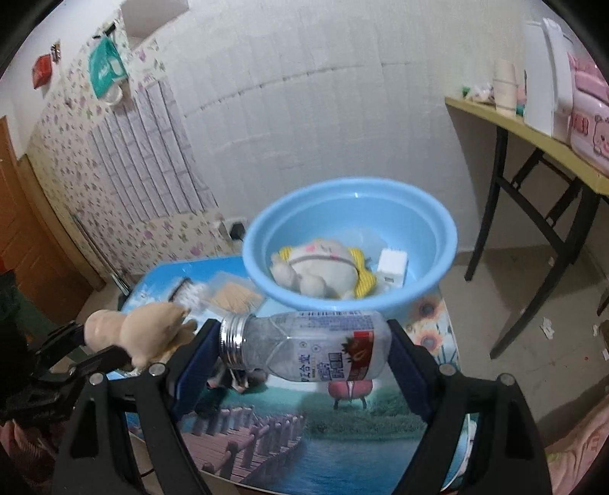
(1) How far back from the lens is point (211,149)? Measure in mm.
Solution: Approximately 754 mm
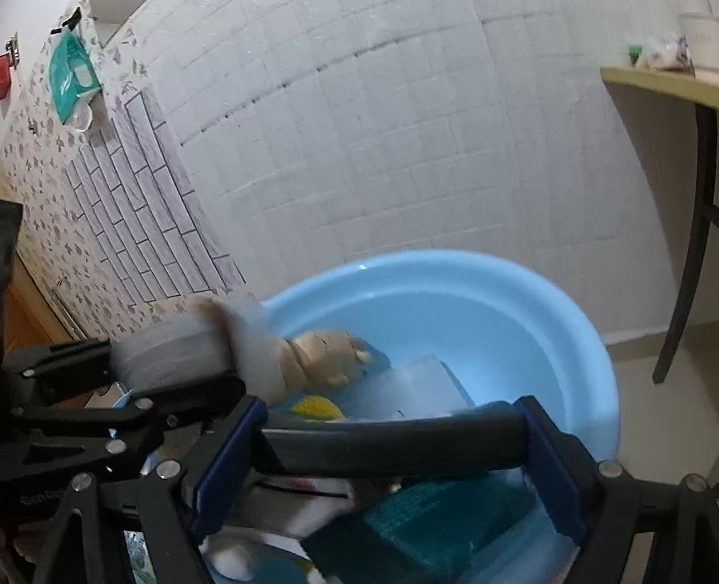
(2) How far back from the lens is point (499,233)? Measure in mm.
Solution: Approximately 631 mm
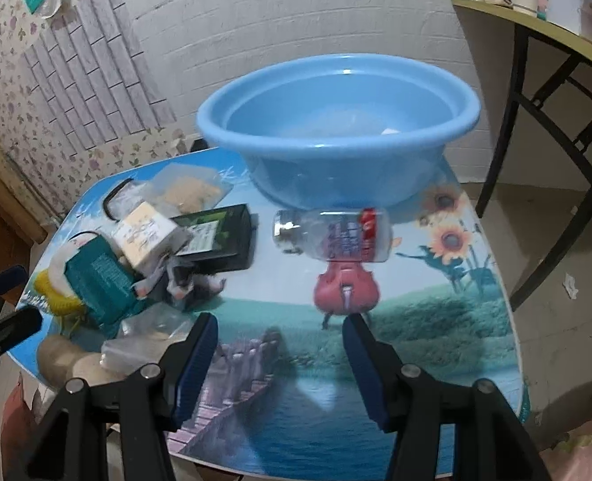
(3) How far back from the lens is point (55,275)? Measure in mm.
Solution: Approximately 167 mm
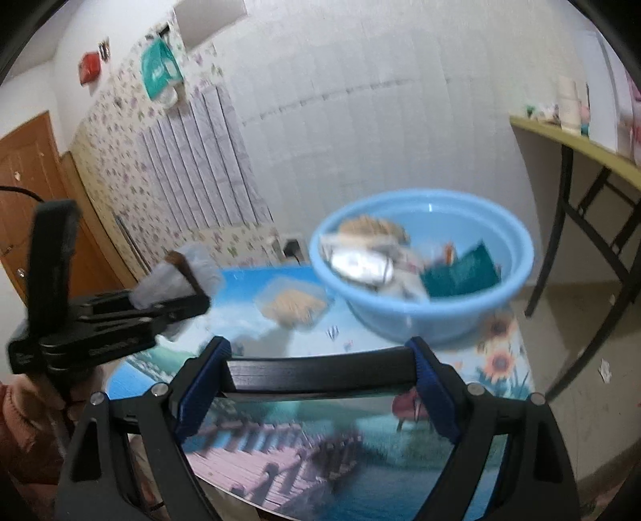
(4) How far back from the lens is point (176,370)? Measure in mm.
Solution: Approximately 287 mm
